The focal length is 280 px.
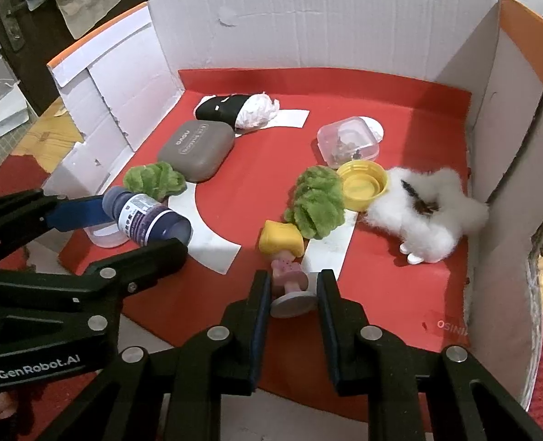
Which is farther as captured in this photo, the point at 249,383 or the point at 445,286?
the point at 445,286

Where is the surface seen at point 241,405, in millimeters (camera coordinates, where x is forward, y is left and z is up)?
(108, 15, -85)

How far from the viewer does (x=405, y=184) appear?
0.452 ft

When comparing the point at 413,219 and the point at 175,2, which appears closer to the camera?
the point at 413,219

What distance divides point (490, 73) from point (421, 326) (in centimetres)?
16.2

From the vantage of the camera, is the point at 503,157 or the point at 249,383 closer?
the point at 249,383

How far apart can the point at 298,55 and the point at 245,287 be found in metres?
0.17

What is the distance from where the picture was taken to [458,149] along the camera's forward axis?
155 millimetres

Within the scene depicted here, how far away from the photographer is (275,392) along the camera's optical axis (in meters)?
0.11

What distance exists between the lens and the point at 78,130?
0.565 ft

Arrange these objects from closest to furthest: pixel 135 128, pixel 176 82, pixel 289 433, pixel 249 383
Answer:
1. pixel 249 383
2. pixel 289 433
3. pixel 135 128
4. pixel 176 82

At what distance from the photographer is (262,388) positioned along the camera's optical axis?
4.37 inches

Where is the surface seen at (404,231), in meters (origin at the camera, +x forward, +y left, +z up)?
(0.121, -0.062, -0.006)

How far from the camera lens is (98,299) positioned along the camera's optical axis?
0.09 m

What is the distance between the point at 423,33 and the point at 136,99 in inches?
9.23

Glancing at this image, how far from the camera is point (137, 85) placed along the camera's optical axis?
0.21 meters

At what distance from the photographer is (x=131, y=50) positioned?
188 millimetres

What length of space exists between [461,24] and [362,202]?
0.440 ft

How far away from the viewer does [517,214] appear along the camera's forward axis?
0.09 m

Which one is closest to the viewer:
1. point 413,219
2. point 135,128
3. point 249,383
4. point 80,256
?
point 249,383

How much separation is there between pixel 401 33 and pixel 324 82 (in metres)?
0.07

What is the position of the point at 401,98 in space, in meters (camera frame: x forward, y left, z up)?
(0.178, -0.096, 0.091)

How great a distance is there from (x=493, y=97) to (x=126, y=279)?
0.22 m
